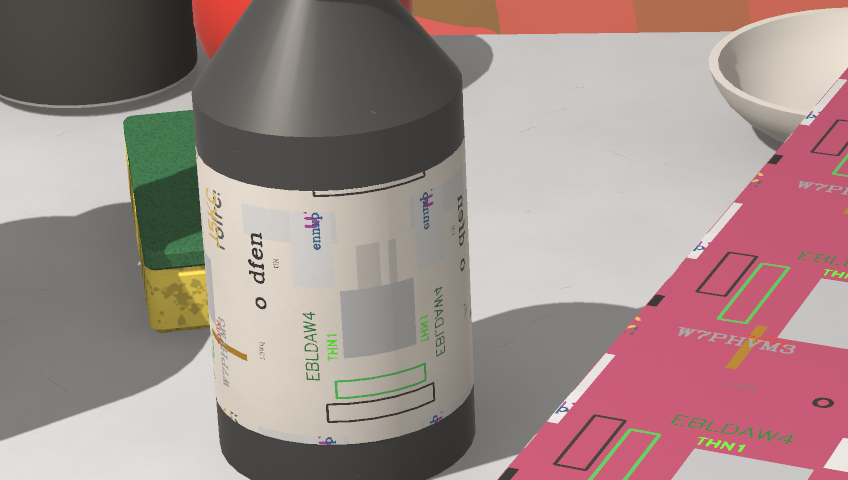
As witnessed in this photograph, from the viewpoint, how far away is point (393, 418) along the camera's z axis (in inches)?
28.37

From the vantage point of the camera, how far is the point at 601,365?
661mm

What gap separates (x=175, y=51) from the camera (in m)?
0.971

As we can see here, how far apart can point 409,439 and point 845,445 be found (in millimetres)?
140

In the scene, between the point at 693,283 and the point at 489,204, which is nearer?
the point at 693,283

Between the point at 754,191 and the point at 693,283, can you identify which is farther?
the point at 754,191

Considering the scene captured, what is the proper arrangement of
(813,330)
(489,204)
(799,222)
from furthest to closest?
1. (489,204)
2. (799,222)
3. (813,330)

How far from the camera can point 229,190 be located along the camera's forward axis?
2.304ft

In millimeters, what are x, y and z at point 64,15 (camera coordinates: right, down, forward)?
(-118, -73, 946)

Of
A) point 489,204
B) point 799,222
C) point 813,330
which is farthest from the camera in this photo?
point 489,204

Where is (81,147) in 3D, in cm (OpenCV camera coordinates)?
(-11.1, -3.0, 94.0)

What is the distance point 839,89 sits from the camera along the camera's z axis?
31.71 inches

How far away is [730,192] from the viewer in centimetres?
88.6

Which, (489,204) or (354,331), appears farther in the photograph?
(489,204)

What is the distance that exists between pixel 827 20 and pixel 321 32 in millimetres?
310

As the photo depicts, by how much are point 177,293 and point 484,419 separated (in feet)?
0.336

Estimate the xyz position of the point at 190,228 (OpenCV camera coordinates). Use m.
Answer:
(-0.066, -0.003, 0.816)

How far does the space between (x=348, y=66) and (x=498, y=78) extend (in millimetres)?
293

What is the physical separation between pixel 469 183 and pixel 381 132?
0.701ft

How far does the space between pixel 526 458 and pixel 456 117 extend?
0.380 ft

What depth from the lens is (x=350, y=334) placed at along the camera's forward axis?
708 millimetres

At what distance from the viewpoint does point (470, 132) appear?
0.938 metres

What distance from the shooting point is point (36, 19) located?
94.8 centimetres
